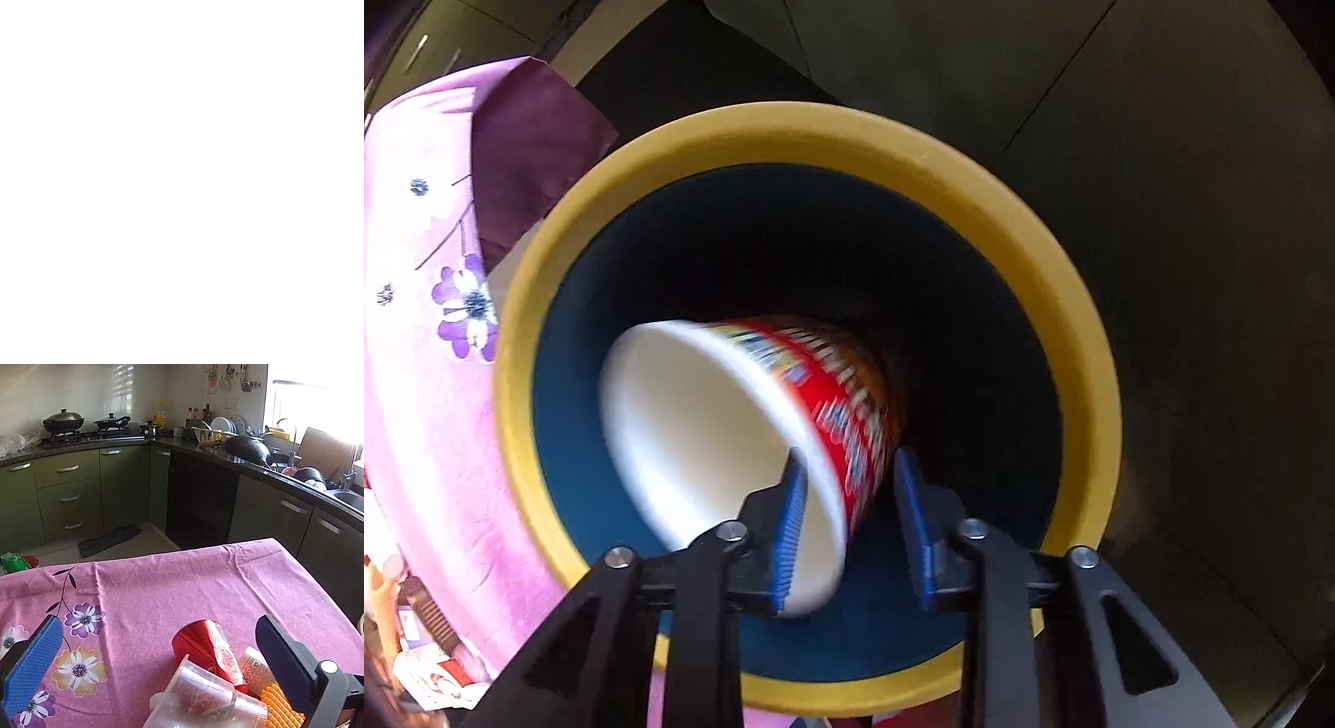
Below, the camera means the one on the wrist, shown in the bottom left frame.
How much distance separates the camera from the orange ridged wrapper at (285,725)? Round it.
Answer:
Roughly 0.15 m from the viewpoint.
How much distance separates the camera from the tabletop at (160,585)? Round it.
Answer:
Roughly 0.39 m from the viewpoint.
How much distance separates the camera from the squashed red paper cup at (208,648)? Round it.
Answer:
Roughly 0.23 m from the viewpoint.
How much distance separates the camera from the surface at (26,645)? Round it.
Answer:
Roughly 0.07 m from the viewpoint.
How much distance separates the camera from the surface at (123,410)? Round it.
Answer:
Roughly 1.80 m from the viewpoint.
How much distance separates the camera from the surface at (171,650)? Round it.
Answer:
Roughly 0.29 m from the viewpoint.
